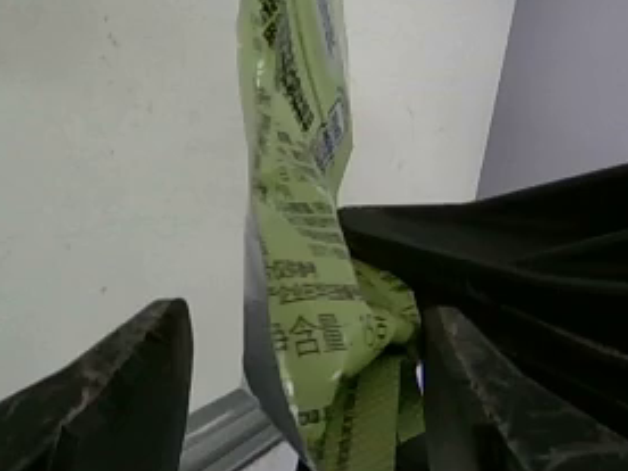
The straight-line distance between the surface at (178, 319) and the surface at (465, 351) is 5 centimetres.
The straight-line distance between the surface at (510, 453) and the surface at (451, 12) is 56 centimetres.
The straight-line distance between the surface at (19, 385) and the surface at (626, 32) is 66 centimetres.
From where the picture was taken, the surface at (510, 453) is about 8 centimetres away.
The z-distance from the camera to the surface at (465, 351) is 12 centimetres.
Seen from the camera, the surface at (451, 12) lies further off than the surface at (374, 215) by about 44 centimetres.
